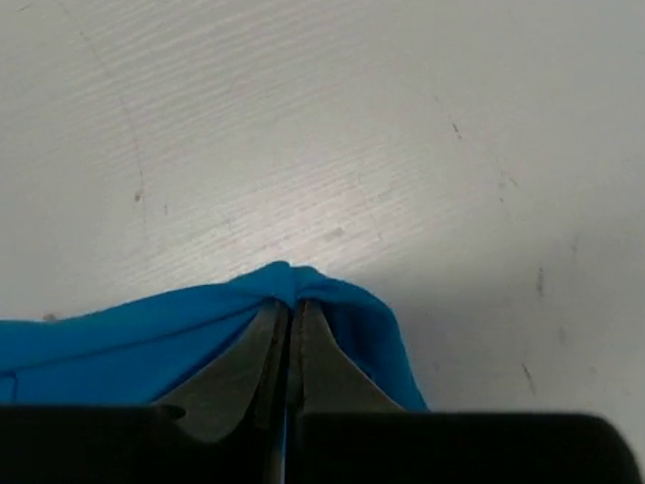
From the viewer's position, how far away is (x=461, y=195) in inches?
10.37

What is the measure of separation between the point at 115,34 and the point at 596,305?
0.263 m

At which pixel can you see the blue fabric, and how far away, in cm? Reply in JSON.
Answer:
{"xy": [71, 340], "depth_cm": 24.9}

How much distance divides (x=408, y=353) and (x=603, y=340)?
87 millimetres

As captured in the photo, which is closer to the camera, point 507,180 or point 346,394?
point 346,394

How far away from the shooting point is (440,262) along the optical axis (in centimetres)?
26.2

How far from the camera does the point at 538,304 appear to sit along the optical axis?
0.846 feet

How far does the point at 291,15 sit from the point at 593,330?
0.204 metres

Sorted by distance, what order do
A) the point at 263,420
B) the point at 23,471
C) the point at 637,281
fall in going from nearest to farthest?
the point at 23,471
the point at 263,420
the point at 637,281

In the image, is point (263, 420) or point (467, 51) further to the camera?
point (467, 51)

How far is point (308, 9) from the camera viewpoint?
0.274 m

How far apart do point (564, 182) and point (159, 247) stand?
7.54 inches

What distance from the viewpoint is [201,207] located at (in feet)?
0.889

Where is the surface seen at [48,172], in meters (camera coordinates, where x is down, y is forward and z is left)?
(-0.034, 0.278, 0.135)

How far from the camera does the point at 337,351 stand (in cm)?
10.4

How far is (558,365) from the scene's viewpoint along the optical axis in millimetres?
255

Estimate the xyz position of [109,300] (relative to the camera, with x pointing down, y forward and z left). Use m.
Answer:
(0.028, 0.271, 0.102)

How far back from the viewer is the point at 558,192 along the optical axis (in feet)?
0.855
